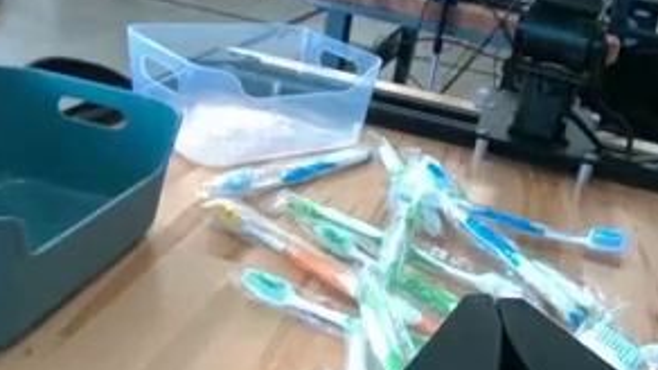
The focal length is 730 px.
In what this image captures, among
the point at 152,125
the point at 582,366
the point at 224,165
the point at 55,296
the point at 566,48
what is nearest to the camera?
the point at 582,366

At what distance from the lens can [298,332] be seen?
408 mm

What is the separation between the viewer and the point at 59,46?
380.5 centimetres

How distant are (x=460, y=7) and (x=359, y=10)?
0.811ft

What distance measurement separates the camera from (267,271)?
46.5cm

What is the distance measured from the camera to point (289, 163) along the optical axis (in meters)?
0.628

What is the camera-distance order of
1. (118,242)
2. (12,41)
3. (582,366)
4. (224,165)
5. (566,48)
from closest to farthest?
(582,366), (118,242), (224,165), (566,48), (12,41)

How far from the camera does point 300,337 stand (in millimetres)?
404

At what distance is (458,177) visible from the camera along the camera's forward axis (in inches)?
26.19

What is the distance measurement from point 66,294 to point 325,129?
0.319 m

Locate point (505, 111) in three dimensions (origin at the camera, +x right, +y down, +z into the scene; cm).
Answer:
(19.2, -7.9, 77.8)

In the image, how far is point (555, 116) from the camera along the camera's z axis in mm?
713

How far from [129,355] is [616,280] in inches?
13.43

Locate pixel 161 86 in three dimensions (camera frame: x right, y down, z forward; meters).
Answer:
(-0.134, -0.079, 0.624)

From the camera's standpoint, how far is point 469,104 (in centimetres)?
84.7

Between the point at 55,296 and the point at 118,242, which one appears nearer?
the point at 55,296

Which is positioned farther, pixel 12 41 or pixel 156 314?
pixel 12 41

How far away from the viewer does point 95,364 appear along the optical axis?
36.6 centimetres

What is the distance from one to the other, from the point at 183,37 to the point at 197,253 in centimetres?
30.2

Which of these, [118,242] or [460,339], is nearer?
[460,339]

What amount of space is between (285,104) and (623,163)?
0.345 metres

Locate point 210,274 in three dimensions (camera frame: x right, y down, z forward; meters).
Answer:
(-0.070, 0.054, 0.455)

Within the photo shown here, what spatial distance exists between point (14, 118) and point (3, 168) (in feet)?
0.112
